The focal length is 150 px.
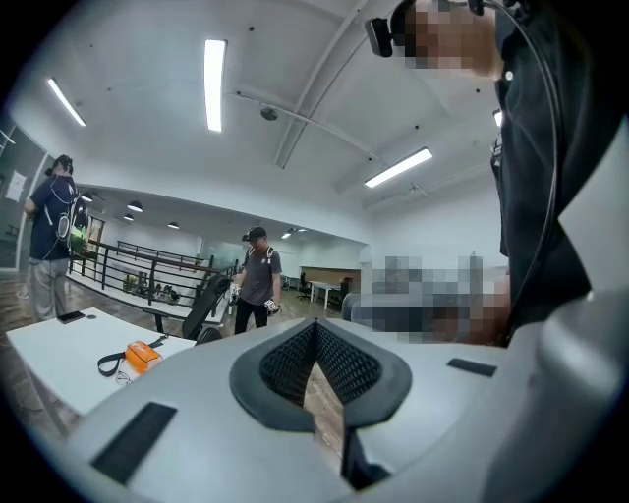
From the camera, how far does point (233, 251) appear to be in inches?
270.33

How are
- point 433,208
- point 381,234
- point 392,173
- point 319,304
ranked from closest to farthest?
1. point 392,173
2. point 433,208
3. point 381,234
4. point 319,304

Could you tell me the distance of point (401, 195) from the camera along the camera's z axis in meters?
3.032

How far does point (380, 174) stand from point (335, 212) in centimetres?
161.4

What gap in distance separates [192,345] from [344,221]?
360.9cm

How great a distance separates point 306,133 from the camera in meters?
2.127

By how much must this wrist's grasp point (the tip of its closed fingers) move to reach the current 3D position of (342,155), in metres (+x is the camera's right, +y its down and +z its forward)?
(0.524, -1.836, 2.480)

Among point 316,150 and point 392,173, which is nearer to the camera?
point 392,173

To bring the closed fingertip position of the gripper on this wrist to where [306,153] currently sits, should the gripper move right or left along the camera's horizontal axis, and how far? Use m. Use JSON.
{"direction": "left", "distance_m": 0.185}

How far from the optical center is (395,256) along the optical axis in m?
3.230

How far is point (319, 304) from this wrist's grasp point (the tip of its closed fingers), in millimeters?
5491

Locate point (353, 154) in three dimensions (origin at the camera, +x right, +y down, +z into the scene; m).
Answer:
(0.724, -1.758, 2.500)

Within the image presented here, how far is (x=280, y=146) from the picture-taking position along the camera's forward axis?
240.4 centimetres

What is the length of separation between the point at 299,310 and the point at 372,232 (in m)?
3.109

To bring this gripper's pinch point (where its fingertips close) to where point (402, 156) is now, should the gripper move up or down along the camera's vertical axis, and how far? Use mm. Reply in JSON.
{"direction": "up", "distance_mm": 1691}

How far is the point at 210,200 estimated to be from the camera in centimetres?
237.3

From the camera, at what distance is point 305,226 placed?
3187 millimetres

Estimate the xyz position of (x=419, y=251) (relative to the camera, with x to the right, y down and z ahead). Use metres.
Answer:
(2.192, 0.102, 2.750)

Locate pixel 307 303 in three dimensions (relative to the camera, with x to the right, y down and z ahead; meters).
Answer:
(-0.290, 2.039, 5.181)

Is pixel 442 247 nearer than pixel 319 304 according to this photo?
Yes

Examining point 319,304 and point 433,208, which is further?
point 319,304

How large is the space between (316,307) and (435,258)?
3.733m

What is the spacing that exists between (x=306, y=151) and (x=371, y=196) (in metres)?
2.070

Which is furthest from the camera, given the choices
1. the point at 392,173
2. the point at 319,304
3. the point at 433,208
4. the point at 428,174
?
the point at 319,304

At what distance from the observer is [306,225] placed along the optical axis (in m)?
3.195

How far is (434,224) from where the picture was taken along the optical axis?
8.411 feet

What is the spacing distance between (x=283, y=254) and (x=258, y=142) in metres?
5.451
